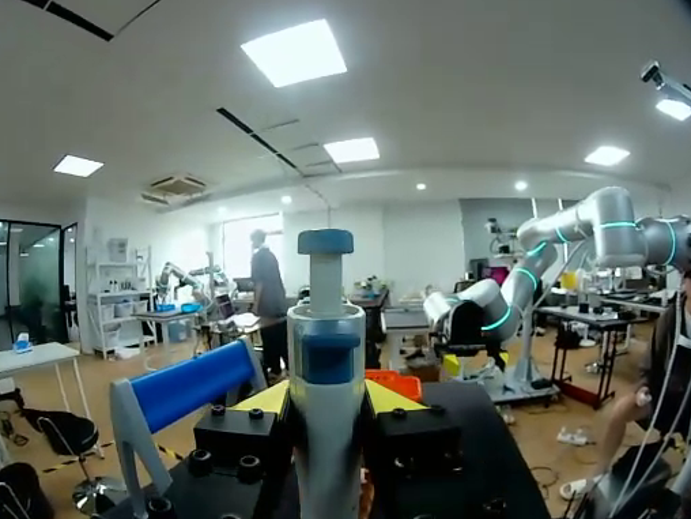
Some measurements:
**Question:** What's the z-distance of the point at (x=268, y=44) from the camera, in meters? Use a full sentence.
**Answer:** The depth of the point at (x=268, y=44) is 1.419 m.

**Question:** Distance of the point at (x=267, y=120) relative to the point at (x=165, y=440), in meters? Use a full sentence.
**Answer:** The distance from the point at (x=165, y=440) to the point at (x=267, y=120) is 2.895 m.

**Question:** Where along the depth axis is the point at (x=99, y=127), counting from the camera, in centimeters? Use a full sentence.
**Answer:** From the viewpoint of this photo, the point at (x=99, y=127) is 178.8 cm away.

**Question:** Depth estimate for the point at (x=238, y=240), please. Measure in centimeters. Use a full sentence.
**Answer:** The distance from the camera to the point at (x=238, y=240) is 610.2 cm.

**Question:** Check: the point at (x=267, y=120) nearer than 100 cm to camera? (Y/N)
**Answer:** N

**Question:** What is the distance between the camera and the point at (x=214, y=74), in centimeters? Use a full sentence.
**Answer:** From the lens, the point at (x=214, y=74) is about 166.8 cm away.

